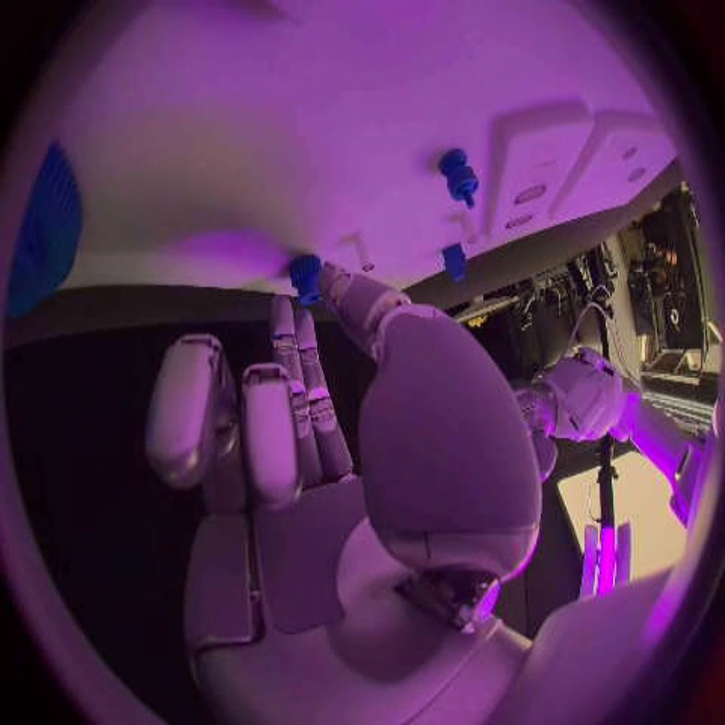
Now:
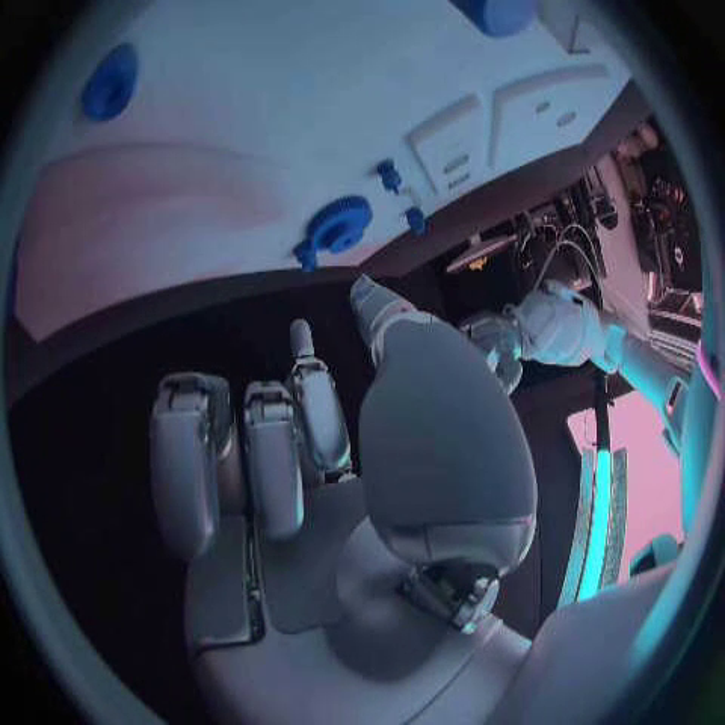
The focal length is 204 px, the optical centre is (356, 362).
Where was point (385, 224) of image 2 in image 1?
[415, 261]
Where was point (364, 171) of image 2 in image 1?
[425, 156]
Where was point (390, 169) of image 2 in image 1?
[464, 165]
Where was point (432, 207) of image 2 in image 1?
[477, 249]
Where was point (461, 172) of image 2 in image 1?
[526, 210]
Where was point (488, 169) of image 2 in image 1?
[547, 216]
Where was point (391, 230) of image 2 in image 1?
[420, 270]
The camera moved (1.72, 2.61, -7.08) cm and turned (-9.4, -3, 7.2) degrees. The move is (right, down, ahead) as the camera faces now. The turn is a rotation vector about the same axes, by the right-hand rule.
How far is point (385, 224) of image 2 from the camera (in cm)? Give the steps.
Match in image 1: (415, 261)
Lens distortion: too large to triangulate
Estimated depth ≈ 22.9 cm
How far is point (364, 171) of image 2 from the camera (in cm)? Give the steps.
Match in image 1: (425, 156)
Lens distortion: too large to triangulate
Estimated depth ≈ 12.2 cm
